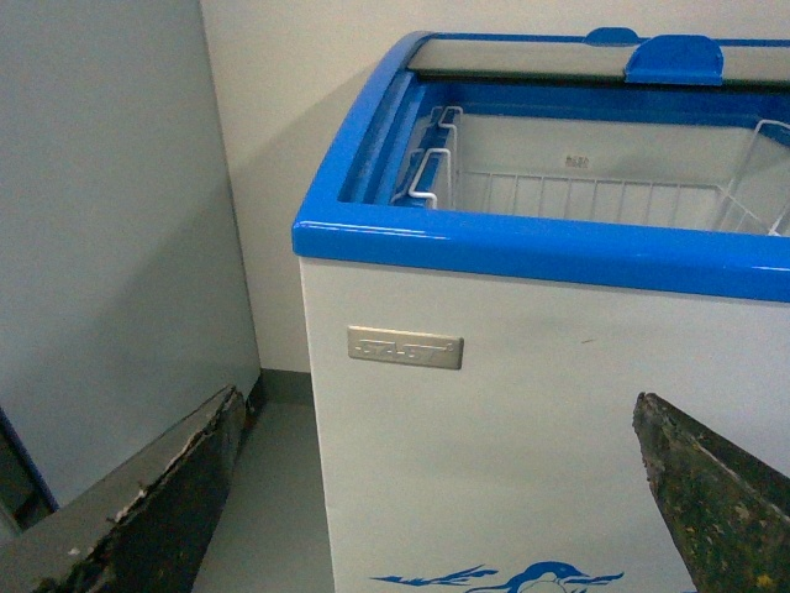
Input: Can u tell how long the small metal nameplate is
A: 0.037m
B: 0.073m
Output: B
